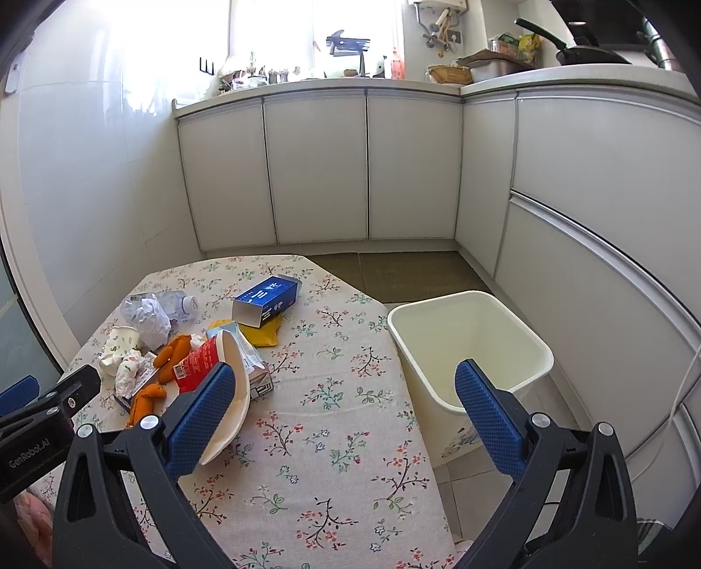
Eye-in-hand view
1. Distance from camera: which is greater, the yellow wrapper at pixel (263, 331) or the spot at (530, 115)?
the spot at (530, 115)
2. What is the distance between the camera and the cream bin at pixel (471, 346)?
~51.9 cm
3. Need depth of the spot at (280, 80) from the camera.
~124.6 cm
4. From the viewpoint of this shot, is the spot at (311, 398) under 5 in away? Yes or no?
no
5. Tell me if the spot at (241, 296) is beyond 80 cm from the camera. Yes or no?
no
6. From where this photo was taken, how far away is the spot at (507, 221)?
~73.2 cm
